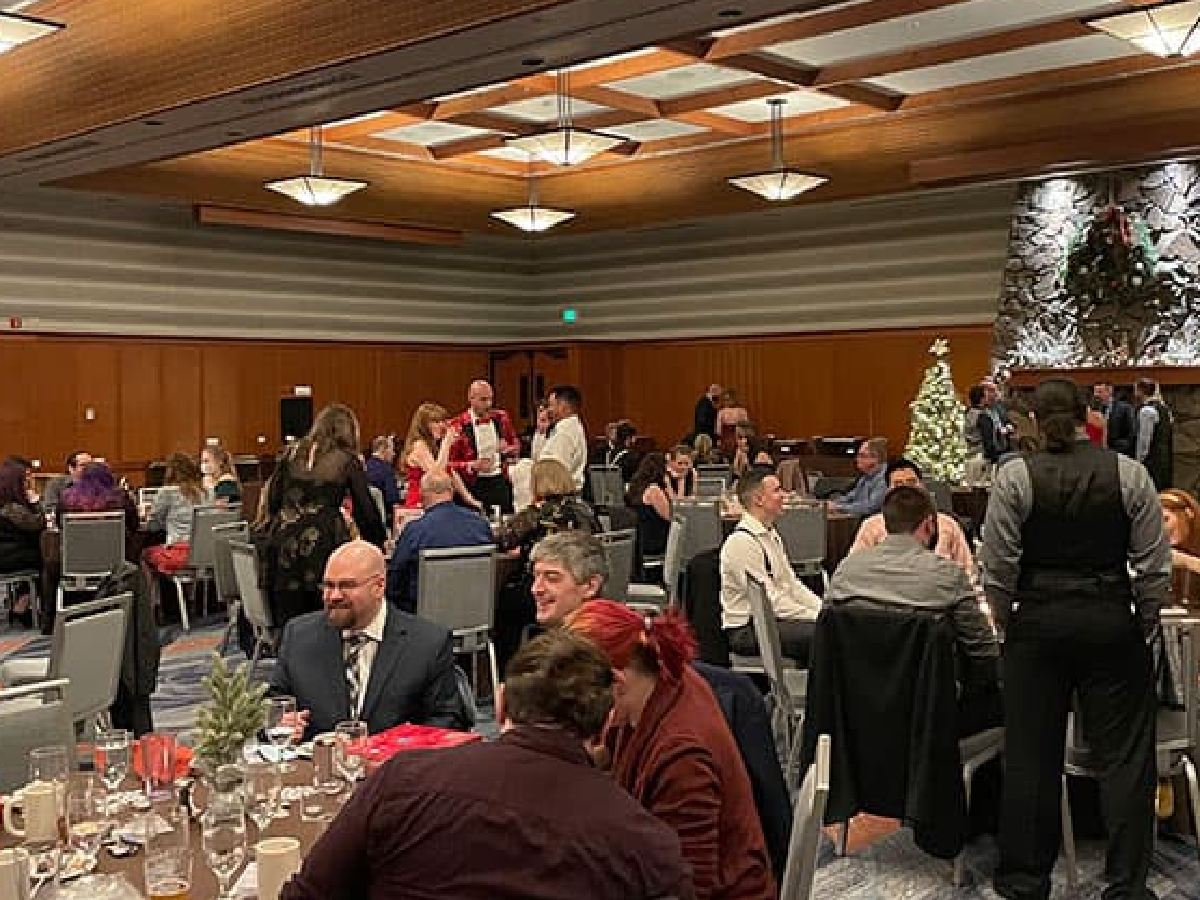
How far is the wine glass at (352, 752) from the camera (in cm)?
338.7
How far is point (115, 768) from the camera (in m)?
3.230
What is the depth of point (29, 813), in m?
2.936
